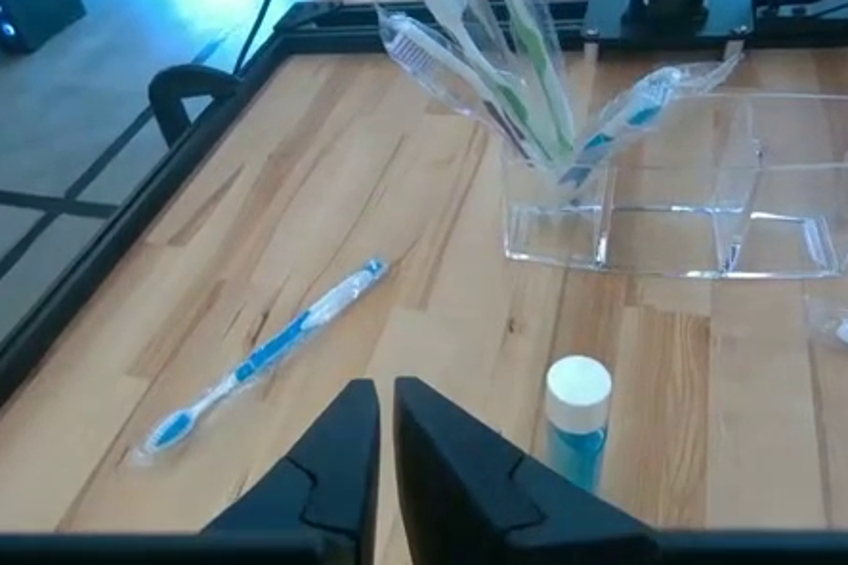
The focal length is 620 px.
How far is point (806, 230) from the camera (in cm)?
36.1
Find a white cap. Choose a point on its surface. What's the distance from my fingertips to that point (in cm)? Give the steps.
Where the fingertips would meet: pixel (389, 394), depth ~ 11.0 cm
White cap: pixel (577, 378), depth ~ 22.9 cm
Forward = object depth - fingertip depth = 22.9 - 11.0 = 11.9 cm
Right of the fingertips ~ 8.1 cm
Down from the fingertips ~ 1.5 cm
Straight-line distance = sqrt(forward**2 + right**2 + down**2) = sqrt(11.9**2 + 8.1**2 + 1.5**2) = 14.5 cm
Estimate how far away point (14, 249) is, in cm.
195.9
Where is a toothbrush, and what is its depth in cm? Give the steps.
Pixel: (172, 430)
Edges: (144, 453), (383, 262)
Size in the image = sqrt((383 - 144)**2 + (453 - 262)**2) = 306 px
Real size ~ 18.7 cm
Depth = focal length * real size / size in the image = 620 * 18.7 / 306 = 37.9 cm
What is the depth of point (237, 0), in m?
3.076
